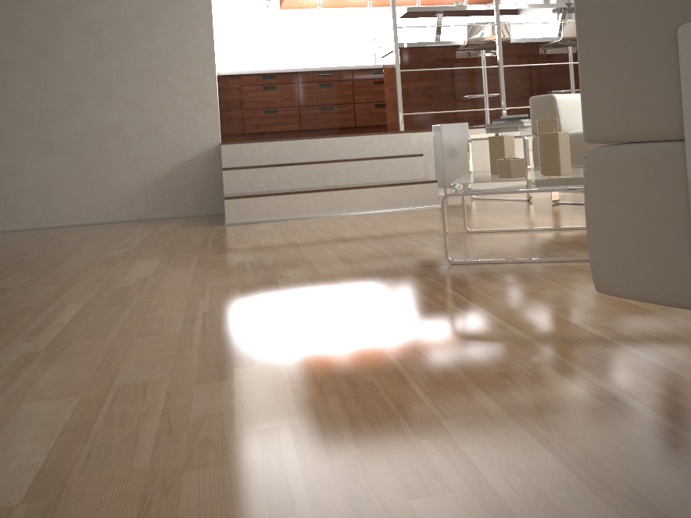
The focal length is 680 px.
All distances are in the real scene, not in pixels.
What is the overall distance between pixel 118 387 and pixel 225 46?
705cm

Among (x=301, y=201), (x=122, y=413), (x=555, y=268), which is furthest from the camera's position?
(x=301, y=201)

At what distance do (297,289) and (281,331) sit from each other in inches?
16.8

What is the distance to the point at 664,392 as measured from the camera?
3.43 feet

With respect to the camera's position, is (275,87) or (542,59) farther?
(275,87)

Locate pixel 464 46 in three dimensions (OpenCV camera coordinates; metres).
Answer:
(0.98, -1.72, 5.39)

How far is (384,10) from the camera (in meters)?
7.96

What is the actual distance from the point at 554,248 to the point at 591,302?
2.43ft

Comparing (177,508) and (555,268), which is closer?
(177,508)

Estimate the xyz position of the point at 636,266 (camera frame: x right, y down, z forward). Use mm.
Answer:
(344, 8, 815)

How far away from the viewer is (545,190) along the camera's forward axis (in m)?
2.04

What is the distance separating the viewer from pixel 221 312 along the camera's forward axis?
175cm

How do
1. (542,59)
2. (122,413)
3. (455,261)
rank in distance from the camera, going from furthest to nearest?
(542,59)
(455,261)
(122,413)

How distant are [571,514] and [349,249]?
187 centimetres

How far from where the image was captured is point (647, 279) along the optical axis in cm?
81

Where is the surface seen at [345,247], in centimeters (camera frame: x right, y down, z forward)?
(0, -5, 265)

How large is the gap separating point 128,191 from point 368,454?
3736 mm

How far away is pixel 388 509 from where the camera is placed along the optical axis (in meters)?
0.80

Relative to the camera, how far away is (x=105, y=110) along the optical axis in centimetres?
423

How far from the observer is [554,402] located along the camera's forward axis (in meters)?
1.04

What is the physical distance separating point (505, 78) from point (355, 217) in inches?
120

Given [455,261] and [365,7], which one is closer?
[455,261]

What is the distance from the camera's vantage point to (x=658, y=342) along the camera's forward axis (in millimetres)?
1269
